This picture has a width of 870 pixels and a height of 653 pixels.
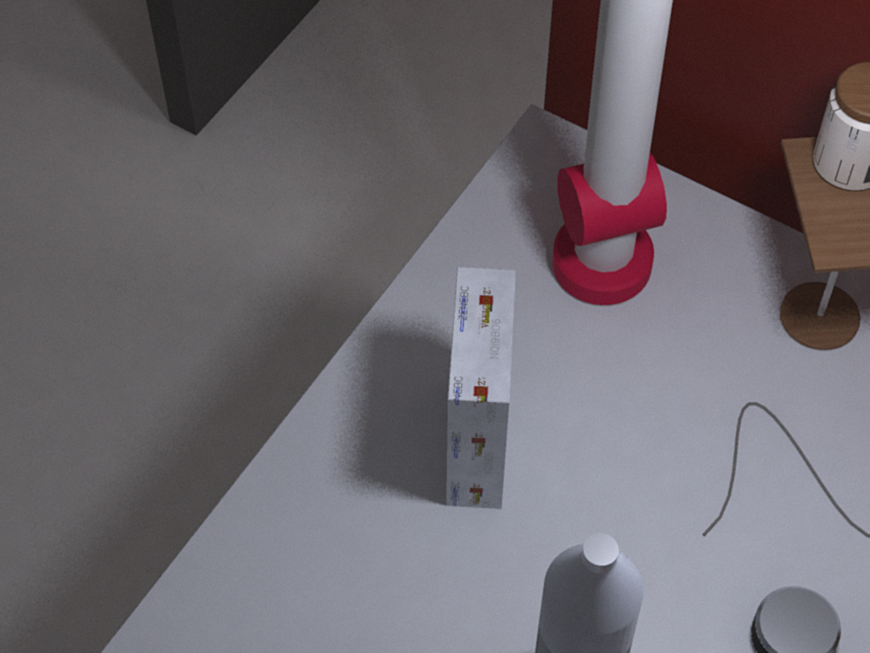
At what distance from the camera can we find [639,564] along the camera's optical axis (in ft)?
5.85

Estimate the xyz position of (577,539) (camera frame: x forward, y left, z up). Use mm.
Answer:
(1798, -149, -222)

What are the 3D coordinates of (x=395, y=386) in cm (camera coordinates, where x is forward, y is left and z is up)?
(190.0, 4.4, -6.6)

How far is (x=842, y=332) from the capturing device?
1.93 meters

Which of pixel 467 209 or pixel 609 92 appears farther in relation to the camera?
pixel 467 209

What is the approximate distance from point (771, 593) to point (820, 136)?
46.5 cm

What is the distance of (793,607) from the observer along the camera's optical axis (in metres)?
1.72

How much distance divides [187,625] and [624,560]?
0.49 meters

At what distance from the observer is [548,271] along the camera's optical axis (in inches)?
78.12

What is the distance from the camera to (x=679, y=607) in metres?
1.76

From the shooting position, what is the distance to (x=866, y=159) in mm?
1720

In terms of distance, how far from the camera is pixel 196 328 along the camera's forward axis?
271.5cm

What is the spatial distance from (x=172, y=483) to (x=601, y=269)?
35.59 inches

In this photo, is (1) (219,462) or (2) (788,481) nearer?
(2) (788,481)

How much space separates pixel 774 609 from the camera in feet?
5.63

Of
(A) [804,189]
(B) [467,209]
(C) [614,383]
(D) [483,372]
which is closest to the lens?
(D) [483,372]

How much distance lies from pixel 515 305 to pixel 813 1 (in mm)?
466

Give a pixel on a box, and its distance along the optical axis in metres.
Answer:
(479, 386), 1.643 metres
